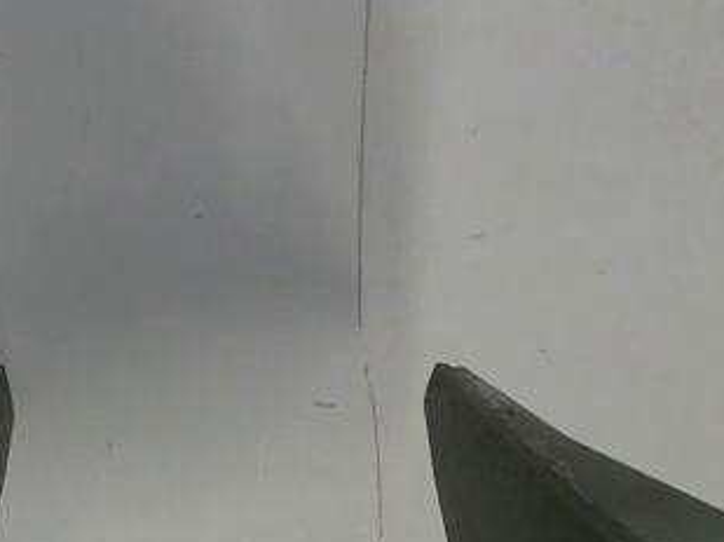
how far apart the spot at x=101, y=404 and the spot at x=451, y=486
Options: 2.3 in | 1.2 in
2.3 in
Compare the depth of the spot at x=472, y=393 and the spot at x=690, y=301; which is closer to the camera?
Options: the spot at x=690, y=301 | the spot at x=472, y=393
the spot at x=472, y=393
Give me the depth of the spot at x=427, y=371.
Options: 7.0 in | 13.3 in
7.0 in
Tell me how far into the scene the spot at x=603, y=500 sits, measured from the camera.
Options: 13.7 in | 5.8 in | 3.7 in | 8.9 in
3.7 in
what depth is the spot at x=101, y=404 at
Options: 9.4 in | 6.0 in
6.0 in
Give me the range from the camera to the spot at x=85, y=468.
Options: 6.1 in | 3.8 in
6.1 in
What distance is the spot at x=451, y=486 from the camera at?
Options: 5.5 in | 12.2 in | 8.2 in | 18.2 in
5.5 in
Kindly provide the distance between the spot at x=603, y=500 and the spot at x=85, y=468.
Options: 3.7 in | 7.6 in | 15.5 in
3.7 in
